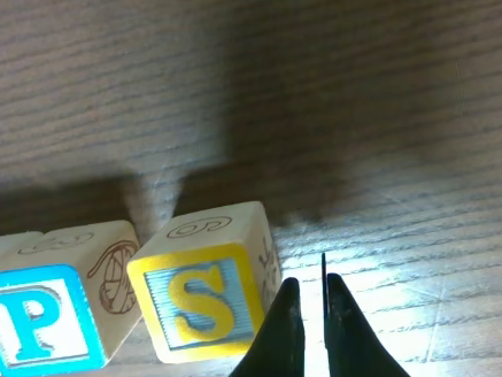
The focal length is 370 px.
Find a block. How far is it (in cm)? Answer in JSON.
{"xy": [205, 268], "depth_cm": 8.8}
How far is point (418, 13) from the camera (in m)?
0.102
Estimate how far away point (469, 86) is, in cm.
10.6
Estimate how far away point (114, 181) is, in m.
0.115
